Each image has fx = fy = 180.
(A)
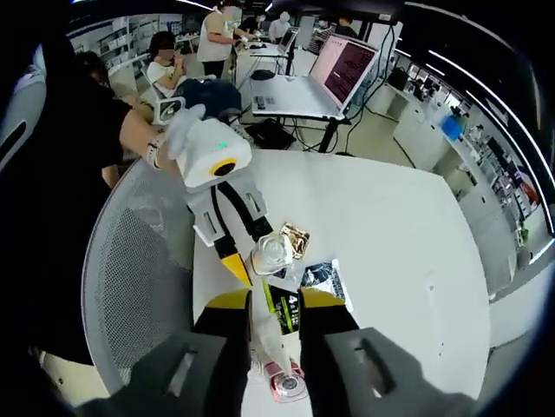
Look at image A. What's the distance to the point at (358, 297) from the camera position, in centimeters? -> 31.5 cm.
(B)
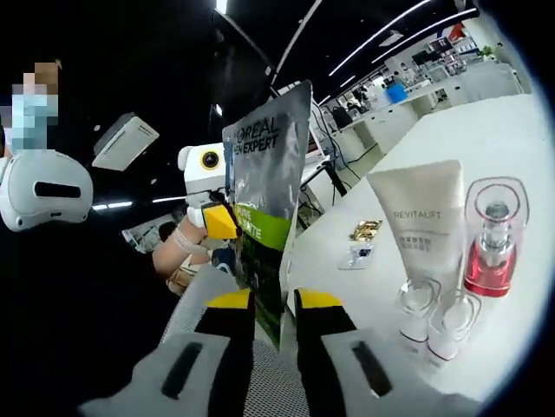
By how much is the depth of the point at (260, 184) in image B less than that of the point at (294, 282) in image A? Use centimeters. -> 21.7 cm.
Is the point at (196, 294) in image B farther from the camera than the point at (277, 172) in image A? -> No.
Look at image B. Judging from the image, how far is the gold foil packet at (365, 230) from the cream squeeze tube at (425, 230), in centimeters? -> 30.4 cm.
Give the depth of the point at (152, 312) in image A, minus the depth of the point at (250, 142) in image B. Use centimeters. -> 9.9 cm.
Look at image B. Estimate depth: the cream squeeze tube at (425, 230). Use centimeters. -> 7.4 cm.
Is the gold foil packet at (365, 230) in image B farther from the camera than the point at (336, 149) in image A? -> No.
